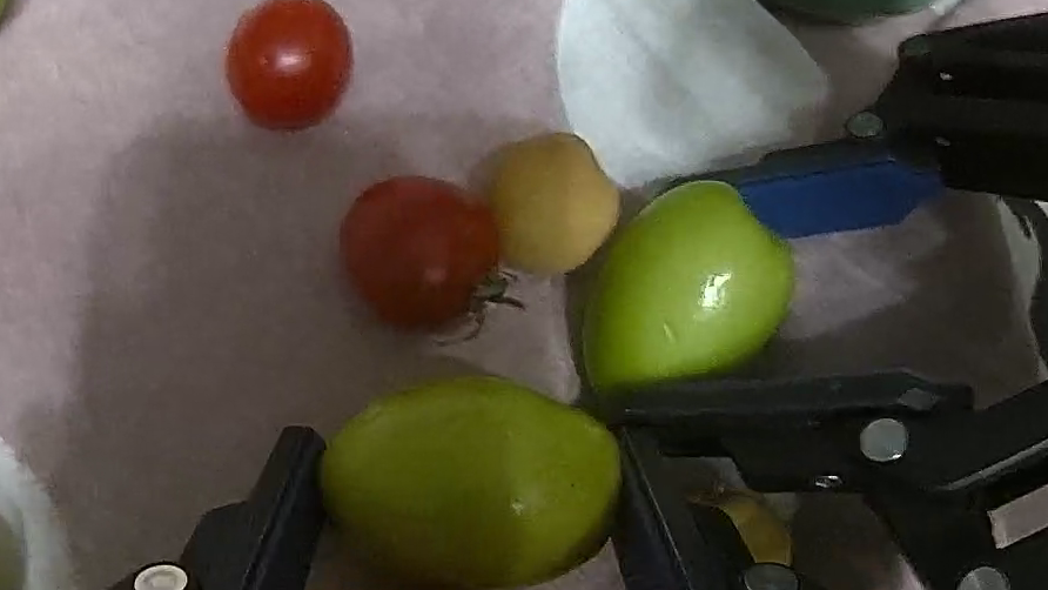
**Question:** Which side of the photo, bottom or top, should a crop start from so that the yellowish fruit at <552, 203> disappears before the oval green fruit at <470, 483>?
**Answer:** top

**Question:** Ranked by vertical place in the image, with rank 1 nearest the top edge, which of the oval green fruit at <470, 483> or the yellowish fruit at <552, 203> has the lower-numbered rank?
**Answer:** the yellowish fruit

